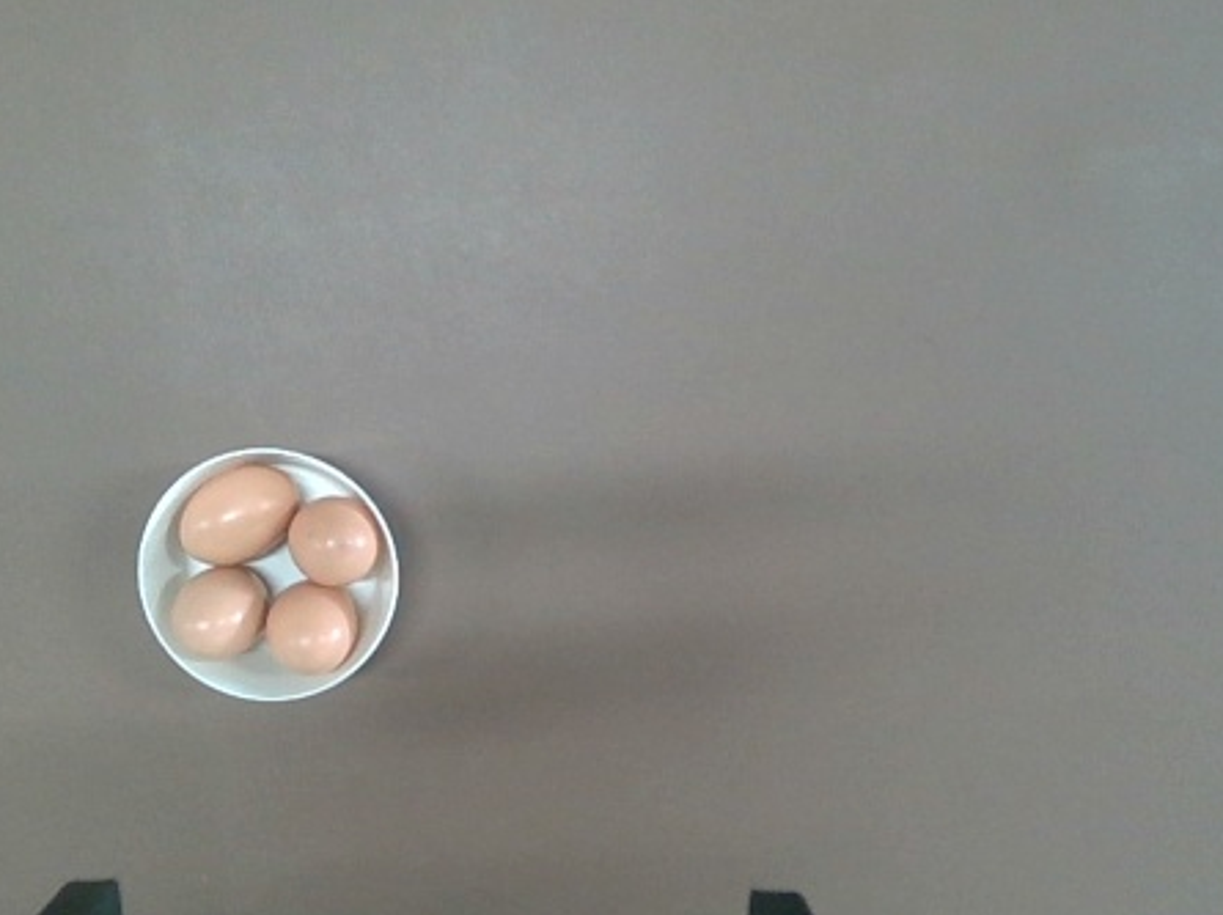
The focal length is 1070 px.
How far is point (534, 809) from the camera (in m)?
0.562
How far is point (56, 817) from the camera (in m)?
0.551
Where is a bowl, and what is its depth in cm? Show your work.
Pixel: (248, 674)
Edge pixels: (138, 575), (397, 575)
Apparent size = 397 − 138 = 259 px
Actual size ≈ 12.0 cm
Distance = focal length × actual size / apparent size = 1070 × 12.0 / 259 = 49.6 cm
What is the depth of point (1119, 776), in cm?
57.4
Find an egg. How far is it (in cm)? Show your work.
Pixel: (237, 515)
Edge pixels: (182, 513), (292, 513)
Apparent size = 292 − 182 = 110 px
Actual size ≈ 5.0 cm
Distance = focal length × actual size / apparent size = 1070 × 5.0 / 110 = 48.6 cm
